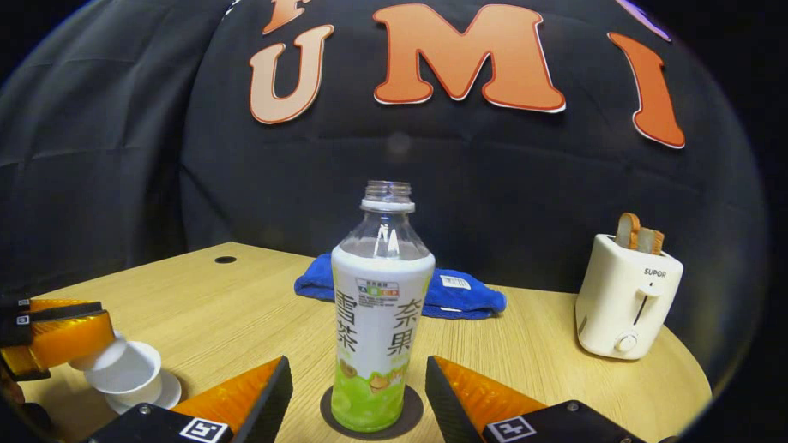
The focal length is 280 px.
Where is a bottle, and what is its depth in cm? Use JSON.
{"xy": [381, 315], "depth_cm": 12.7}
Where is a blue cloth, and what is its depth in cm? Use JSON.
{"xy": [460, 294], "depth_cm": 38.2}
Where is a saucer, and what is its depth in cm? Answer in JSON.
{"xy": [169, 397], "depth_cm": 16.4}
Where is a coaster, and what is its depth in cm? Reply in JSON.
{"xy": [413, 418], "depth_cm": 18.4}
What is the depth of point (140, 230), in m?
0.71
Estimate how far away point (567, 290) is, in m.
0.40
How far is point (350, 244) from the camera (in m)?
0.13
